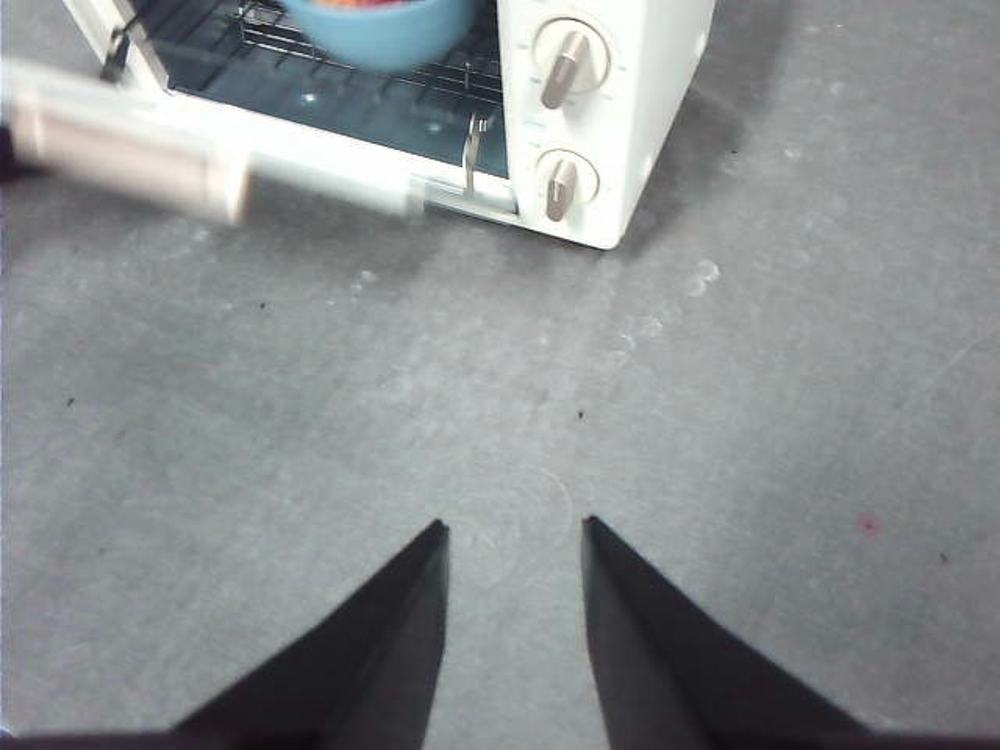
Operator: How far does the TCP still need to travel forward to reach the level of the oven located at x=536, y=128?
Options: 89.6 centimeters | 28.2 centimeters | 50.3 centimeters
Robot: 28.2 centimeters
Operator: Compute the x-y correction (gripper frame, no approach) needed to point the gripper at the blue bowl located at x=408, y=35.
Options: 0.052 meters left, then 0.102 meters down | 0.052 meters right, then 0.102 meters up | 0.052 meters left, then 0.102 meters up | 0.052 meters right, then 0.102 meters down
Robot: 0.052 meters left, then 0.102 meters up
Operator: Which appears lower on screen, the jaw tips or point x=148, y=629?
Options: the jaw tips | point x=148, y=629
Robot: point x=148, y=629
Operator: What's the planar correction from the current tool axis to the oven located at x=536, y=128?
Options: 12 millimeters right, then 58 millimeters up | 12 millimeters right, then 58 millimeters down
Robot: 12 millimeters right, then 58 millimeters up
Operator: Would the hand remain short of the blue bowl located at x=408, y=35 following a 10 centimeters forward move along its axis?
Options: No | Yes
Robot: Yes
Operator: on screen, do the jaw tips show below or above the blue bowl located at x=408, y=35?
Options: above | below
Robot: below
